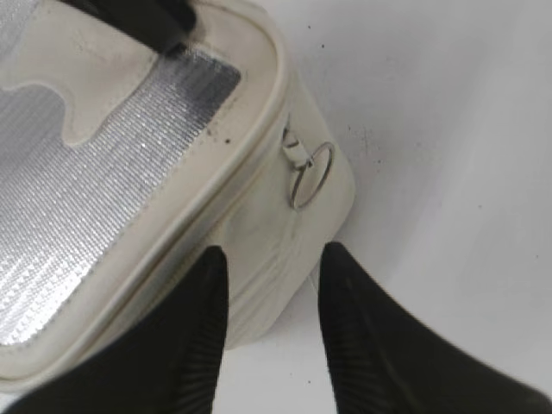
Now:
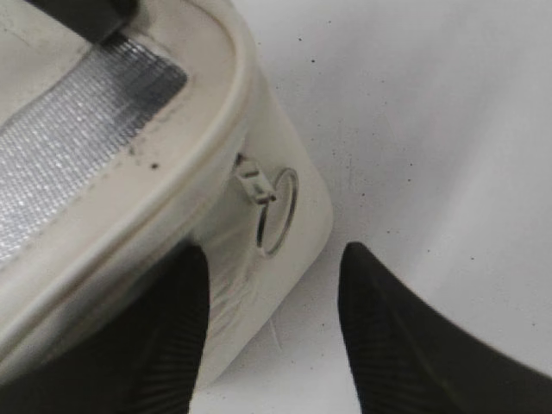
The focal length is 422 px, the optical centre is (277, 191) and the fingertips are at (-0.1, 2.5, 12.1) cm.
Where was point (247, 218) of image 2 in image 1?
[288, 182]
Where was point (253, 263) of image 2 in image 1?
[295, 222]
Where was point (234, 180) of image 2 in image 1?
[281, 150]
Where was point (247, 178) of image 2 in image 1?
[289, 148]
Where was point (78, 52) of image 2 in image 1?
[149, 61]
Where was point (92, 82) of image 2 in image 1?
[165, 84]
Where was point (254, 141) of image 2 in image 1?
[294, 118]
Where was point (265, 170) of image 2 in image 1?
[303, 142]
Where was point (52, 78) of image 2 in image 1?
[132, 84]
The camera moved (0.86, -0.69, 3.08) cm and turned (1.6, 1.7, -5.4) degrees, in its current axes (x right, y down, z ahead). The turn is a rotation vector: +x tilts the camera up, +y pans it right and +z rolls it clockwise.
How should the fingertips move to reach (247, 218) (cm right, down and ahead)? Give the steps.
Same point in image 1: (288, 182)
Lens distortion: small
With the camera's turn undone = (288, 182) rotated by (-1.6, -1.7, 5.4) degrees = (276, 194)
Disparity in x = 276 - 247 = 29 px
Pixels from centre = 276 - 277 = -1 px
Depth = (focal length · move right - pixels from centre · move ahead) / disparity = (422 · 0.86 - (-1) · 3.08) / 29 = (362.92 - (-3.08)) / 29 = 366 / 29 = 12.6 cm
Right of the camera = (x - centre x) · depth / focal length = (247 - 277) · 12.6 / 422 = -0.9 cm
Down from the camera = (y - centre y) · depth / focal length = (218 - 191) · 12.6 / 422 = 0.8 cm
Offset = (right, down, depth) - fingertips = (-0.9, 0.8, 12.6) - (-0.1, 2.5, 12.1) = (-0.8, -1.7, 0.5) cm
Would the fingertips close on that exact spot? maybe
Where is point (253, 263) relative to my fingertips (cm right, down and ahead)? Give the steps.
Same point in image 1: (295, 222)
Lens distortion: small
With the camera's turn undone = (295, 222) rotated by (-1.6, -1.7, 5.4) degrees = (279, 235)
Disparity in y = 235 - 263 = -28 px
Pixels from centre = 235 - 191 = 44 px
Depth = (focal length · move down - pixels from centre · move ahead) / disparity = (422 · (-0.69) - 44 · 3.08) / (-28) = (-291.18 - 135.52) / (-28) = -426.7 / (-28) = 15.2 cm
Right of the camera = (x - centre x) · depth / focal length = (253 - 277) · 15.2 / 422 = -0.9 cm
Down from the camera = (y - centre y) · depth / focal length = (263 - 191) · 15.2 / 422 = 2.6 cm
Offset = (right, down, depth) - fingertips = (-0.9, 2.6, 15.2) - (-0.1, 2.5, 12.1) = (-0.8, 0.1, 3.1) cm
Would the fingertips close on that exact spot? no
